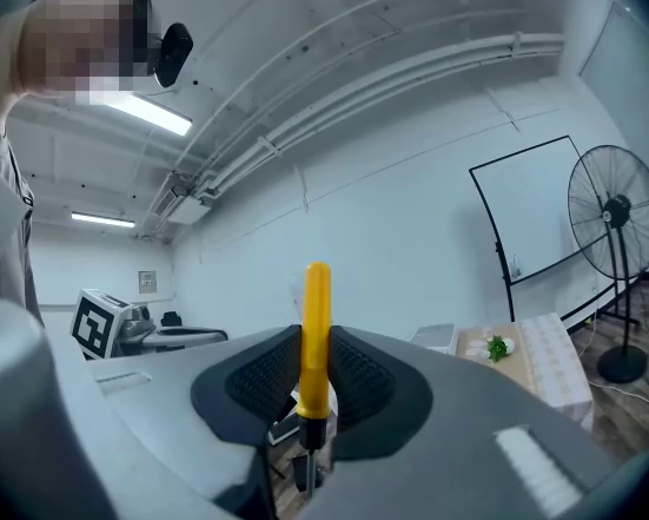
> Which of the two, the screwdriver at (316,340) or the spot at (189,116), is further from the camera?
the spot at (189,116)
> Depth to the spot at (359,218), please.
about 1.65 m
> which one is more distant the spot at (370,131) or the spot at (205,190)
the spot at (205,190)
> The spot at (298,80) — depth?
about 1.26 m
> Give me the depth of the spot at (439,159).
about 1.28 m
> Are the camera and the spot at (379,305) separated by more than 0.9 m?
yes
